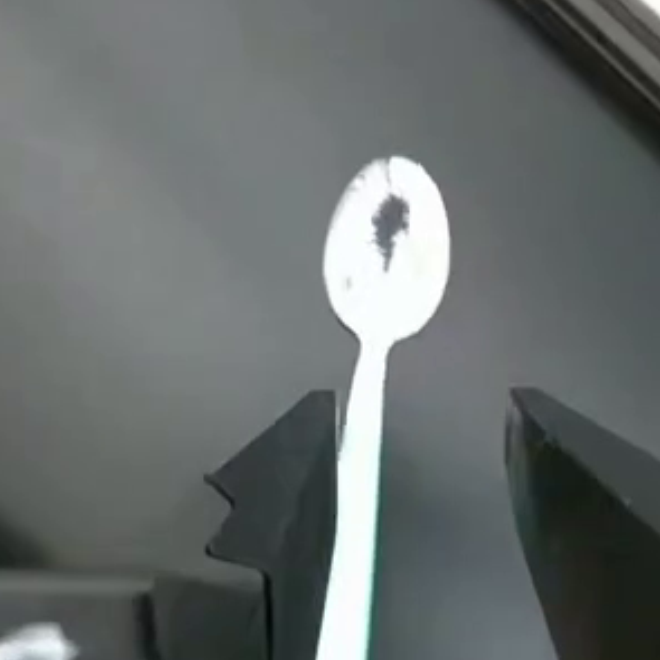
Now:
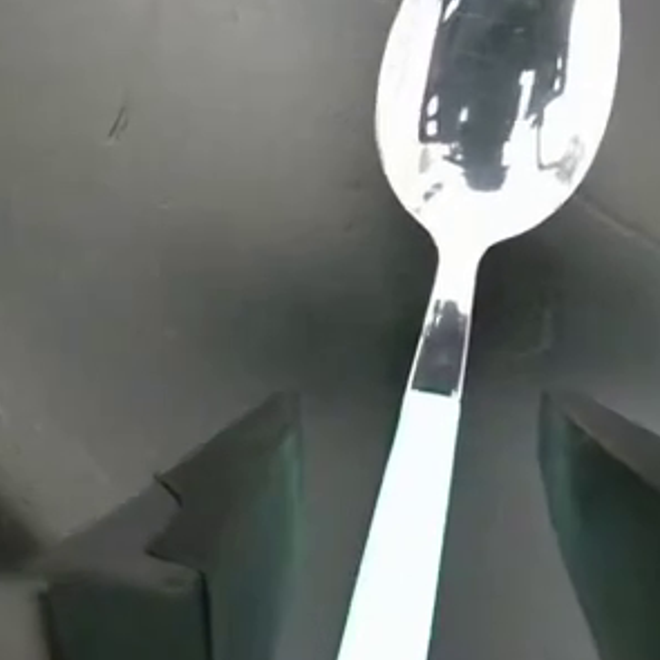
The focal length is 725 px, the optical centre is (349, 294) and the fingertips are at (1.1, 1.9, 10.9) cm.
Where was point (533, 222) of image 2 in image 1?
[418, 326]
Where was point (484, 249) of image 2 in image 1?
[391, 343]
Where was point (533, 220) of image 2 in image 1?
[418, 325]
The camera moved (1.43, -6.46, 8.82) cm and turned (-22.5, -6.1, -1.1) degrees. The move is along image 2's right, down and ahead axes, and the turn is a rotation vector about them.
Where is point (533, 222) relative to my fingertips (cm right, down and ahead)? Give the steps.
In image 1: (418, 326)
Lens distortion: small
Corrected for the turn = (418, 326) rotated by (22.5, 6.1, 1.1) degrees = (507, 31)
Shift in y = 31 − 222 = -191 px
Pixels from centre = 31 − 294 = -263 px
Depth = (focal length × move down − pixels from centre × move ahead) / shift = (725 × (-6.46) − (-263) × 8.82) / (-191) = (-4683.5 − (-2319.66)) / (-191) = -2363.84 / (-191) = 12.4 cm
Right of the camera = (x − centre x) × depth / focal length = (533 − 349) × 12.4 / 725 = 3.1 cm
Down from the camera = (y − centre y) × depth / focal length = (222 − 294) × 12.4 / 725 = -1.2 cm
Offset = (right, down, depth) − fingertips = (3.1, -1.2, 12.4) − (1.1, 1.9, 10.9) = (2.0, -3.1, 1.5) cm
Would the fingertips close on that exact spot? no
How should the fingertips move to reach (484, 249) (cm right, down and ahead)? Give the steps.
In image 1: (391, 343)
Lens distortion: small
Corrected for the turn = (391, 343) rotated by (22.5, 6.1, 1.1) degrees = (476, 50)
Shift in y = 50 − 249 = -199 px
Pixels from centre = 50 − 294 = -244 px
Depth = (focal length × move down − pixels from centre × move ahead) / shift = (725 × (-6.46) − (-244) × 8.82) / (-199) = (-4683.5 − (-2152.08)) / (-199) = -2531.42 / (-199) = 12.7 cm
Right of the camera = (x − centre x) × depth / focal length = (484 − 349) × 12.7 / 725 = 2.4 cm
Down from the camera = (y − centre y) × depth / focal length = (249 − 294) × 12.7 / 725 = -0.8 cm
Offset = (right, down, depth) − fingertips = (2.4, -0.8, 12.7) − (1.1, 1.9, 10.9) = (1.3, -2.7, 1.8) cm
Would the fingertips close on that exact spot? no
